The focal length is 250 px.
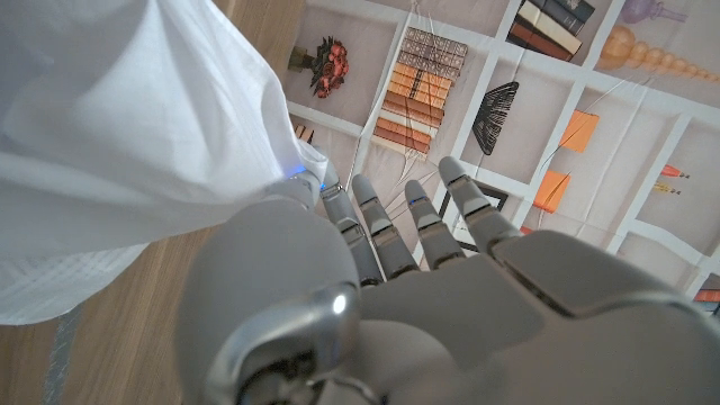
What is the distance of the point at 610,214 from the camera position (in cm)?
41.6

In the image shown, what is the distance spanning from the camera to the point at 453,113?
428 millimetres

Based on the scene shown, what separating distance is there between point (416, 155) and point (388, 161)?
0.163 feet

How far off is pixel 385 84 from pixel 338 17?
145 millimetres

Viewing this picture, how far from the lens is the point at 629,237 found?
0.42 meters

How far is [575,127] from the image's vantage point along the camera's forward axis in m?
0.41

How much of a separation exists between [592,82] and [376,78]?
347 mm

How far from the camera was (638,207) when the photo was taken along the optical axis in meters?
0.41

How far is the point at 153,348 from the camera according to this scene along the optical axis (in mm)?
382

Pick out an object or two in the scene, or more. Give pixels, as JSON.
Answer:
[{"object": "napkin", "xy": [134, 146]}]

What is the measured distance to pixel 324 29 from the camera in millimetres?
454

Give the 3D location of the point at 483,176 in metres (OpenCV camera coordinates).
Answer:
(0.211, -0.061, 0.430)

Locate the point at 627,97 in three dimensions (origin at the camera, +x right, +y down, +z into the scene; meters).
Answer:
(0.422, -0.171, 0.395)

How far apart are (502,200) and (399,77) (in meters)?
0.27

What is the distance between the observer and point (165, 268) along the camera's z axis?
0.35 meters
